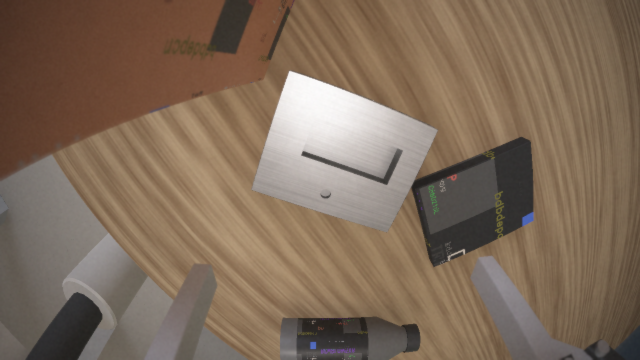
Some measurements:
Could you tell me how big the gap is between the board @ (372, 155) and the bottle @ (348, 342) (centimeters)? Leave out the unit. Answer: 9.9
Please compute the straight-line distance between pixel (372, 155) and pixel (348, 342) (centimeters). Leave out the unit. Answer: 16.6
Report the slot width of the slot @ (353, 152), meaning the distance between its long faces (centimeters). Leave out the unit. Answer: 2.7
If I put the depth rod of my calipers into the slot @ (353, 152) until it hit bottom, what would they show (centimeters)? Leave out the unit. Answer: 1.2
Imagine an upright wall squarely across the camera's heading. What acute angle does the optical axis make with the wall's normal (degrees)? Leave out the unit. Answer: 68
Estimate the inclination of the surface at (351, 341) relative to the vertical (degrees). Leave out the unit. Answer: 32
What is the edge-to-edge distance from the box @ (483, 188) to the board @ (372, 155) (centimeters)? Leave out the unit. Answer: 0.4
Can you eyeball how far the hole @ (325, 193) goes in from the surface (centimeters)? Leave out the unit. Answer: 0.4
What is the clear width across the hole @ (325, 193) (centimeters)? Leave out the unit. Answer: 0.7
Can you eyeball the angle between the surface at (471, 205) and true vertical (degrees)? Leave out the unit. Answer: 90
